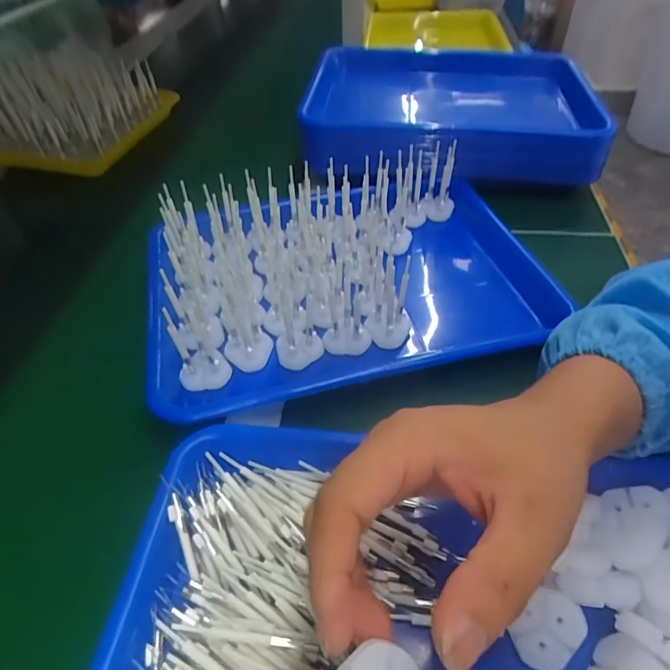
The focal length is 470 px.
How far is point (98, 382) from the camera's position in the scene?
2.450 feet

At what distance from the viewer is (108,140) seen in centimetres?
62.4

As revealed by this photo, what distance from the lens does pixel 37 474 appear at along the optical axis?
2.358ft

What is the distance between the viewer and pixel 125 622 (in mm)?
239

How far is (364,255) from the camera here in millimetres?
430

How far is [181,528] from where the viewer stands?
0.265 metres

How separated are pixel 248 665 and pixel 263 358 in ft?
0.660

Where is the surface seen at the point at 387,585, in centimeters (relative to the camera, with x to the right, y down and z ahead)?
(2.9, 13.6, 25.8)

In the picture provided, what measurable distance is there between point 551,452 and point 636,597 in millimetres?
106

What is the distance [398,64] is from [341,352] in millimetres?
473

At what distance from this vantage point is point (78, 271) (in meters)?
0.740

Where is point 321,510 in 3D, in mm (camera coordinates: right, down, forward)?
(-5, 66, 178)

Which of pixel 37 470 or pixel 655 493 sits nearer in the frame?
pixel 655 493

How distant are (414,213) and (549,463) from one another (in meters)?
0.354

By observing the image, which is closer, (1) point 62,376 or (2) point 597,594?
(2) point 597,594

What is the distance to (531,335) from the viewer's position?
0.355 metres

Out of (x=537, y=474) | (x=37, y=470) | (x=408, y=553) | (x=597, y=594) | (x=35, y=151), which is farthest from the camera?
(x=37, y=470)

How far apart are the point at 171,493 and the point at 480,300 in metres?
0.295

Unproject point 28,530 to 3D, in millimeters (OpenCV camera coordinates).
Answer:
(-449, 287, 696)

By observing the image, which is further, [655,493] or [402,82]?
[402,82]

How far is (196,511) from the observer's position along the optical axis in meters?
0.271

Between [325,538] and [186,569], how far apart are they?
12.4cm

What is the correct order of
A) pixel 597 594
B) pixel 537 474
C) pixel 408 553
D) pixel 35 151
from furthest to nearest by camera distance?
pixel 35 151 > pixel 408 553 > pixel 597 594 > pixel 537 474
